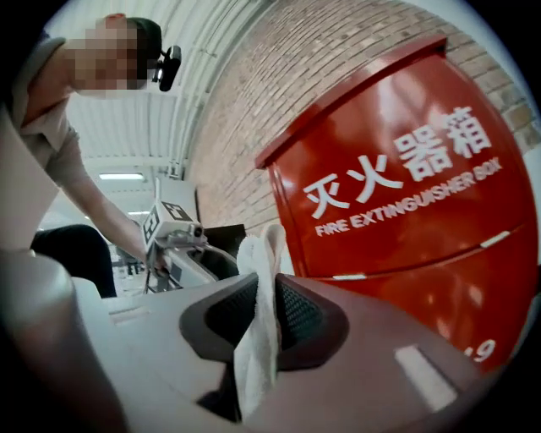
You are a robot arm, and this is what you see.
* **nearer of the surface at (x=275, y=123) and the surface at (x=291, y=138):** the surface at (x=291, y=138)
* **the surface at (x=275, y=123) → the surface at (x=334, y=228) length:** 612 millimetres
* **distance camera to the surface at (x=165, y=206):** 183 millimetres
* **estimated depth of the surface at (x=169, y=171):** 2813 millimetres
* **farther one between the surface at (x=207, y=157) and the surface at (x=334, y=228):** the surface at (x=207, y=157)
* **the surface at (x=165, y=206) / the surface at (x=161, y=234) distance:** 54 millimetres
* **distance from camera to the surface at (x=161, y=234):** 155 millimetres
